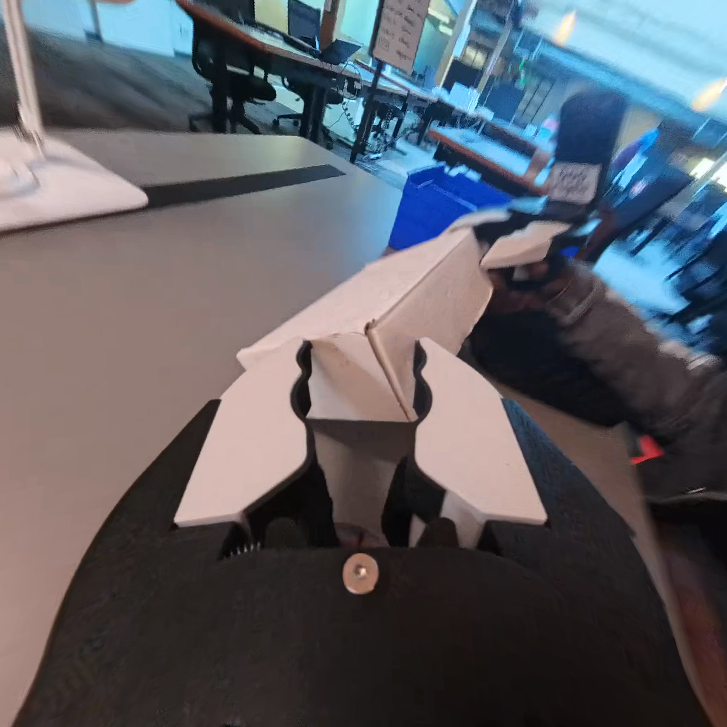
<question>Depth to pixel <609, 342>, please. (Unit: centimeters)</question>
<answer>33.2 cm</answer>
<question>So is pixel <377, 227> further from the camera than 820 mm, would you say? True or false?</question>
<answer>False</answer>
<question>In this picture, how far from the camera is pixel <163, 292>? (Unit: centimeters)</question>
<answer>25.6 cm</answer>
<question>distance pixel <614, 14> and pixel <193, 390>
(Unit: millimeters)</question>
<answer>7345 mm</answer>
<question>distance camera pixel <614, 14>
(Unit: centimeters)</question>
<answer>428.0 cm</answer>
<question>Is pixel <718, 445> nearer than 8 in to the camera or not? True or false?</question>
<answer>False</answer>
